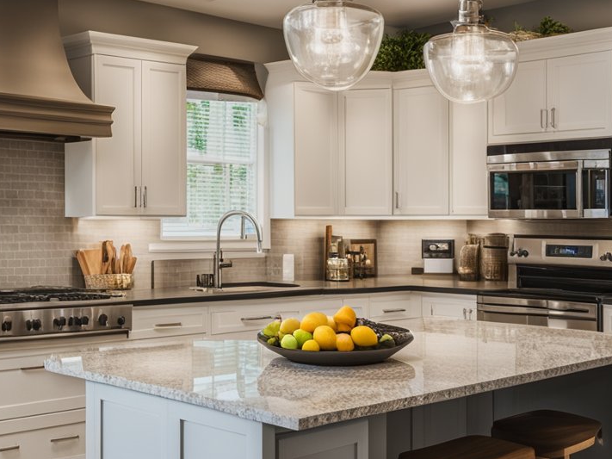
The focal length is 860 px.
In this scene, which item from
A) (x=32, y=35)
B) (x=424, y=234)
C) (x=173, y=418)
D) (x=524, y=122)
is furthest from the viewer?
(x=424, y=234)

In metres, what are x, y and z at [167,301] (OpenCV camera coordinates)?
(-0.77, 0.40, 4.75)

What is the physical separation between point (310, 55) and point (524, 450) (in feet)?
4.54

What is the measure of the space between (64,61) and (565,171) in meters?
2.99

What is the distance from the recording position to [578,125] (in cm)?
518

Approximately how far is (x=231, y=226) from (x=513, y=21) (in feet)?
7.83

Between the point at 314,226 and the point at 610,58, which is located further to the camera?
the point at 314,226

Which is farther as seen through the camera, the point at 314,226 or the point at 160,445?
the point at 314,226

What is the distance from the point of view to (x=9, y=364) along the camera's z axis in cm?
416

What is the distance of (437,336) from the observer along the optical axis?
11.1 feet

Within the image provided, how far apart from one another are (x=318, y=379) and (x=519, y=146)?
3.44 m

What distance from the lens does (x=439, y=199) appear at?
596 cm

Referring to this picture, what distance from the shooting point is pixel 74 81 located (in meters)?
4.72

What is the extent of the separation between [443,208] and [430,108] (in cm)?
70

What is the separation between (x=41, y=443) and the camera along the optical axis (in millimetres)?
4274

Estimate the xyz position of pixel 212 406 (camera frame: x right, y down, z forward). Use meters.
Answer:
(-0.23, 0.44, 2.12)

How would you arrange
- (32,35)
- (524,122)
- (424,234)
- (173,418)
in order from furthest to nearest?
1. (424,234)
2. (524,122)
3. (32,35)
4. (173,418)

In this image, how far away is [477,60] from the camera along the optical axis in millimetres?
3045

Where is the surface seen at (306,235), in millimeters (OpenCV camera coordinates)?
(5, 45, 6363)

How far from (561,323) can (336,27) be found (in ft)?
9.86

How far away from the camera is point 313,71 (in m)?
2.61

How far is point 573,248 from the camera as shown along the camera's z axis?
5.25 metres
